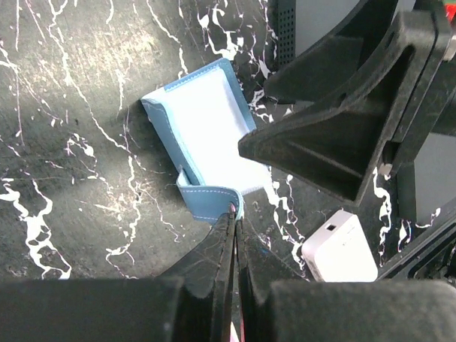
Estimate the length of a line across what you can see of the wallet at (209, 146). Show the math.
True size: about 7.2 cm
Endpoints: (173, 162), (255, 127)
Size in pixels = sqrt((255 - 173)^2 + (162 - 127)^2) = 89 px
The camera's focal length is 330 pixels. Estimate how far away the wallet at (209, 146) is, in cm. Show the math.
Distance from the camera = focal length * true size / size in pixels = 330 * 7.2 / 89 = 26.7 cm
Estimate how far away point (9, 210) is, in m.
0.213
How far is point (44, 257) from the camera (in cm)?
22.9
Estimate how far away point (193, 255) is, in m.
0.096
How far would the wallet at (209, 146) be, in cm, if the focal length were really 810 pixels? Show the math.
Distance from the camera = focal length * true size / size in pixels = 810 * 7.2 / 89 = 65.5 cm
